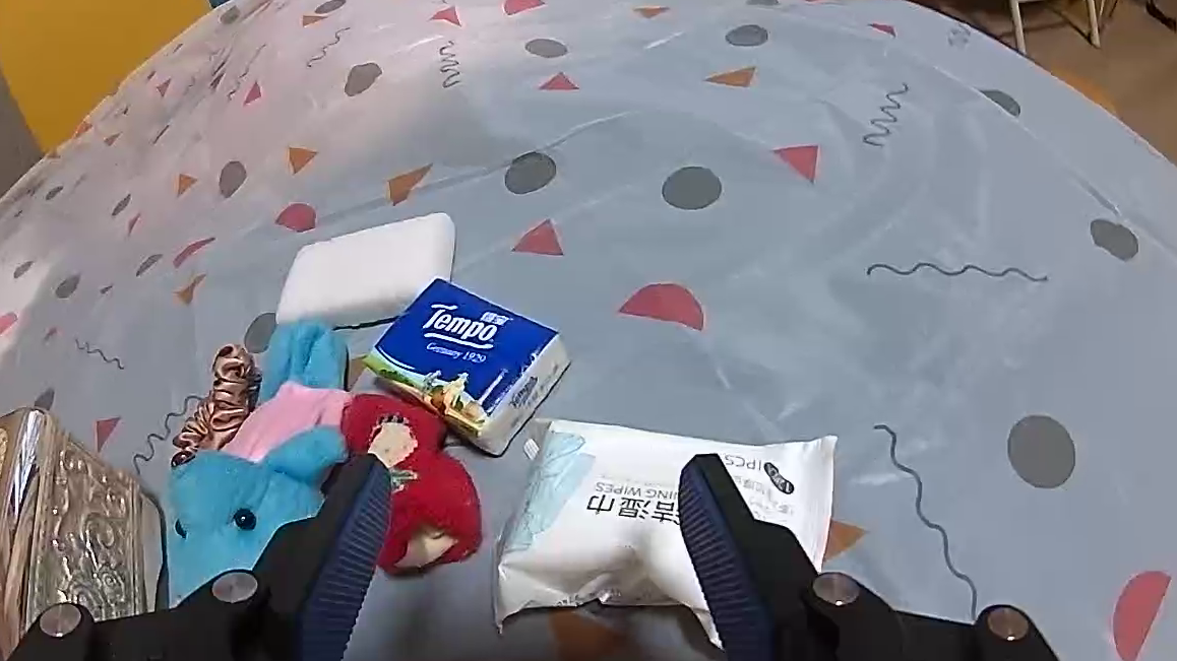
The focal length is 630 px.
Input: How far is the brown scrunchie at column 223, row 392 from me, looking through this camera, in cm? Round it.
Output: 27 cm.
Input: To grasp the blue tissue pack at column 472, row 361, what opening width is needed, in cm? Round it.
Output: 5 cm.
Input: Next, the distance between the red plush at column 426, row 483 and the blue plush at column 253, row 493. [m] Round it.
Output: 0.07 m.
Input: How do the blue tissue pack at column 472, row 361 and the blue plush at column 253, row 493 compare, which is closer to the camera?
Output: The blue plush.
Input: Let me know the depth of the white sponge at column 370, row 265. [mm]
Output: 327 mm.
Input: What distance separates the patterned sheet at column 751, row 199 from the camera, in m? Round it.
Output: 0.30 m.
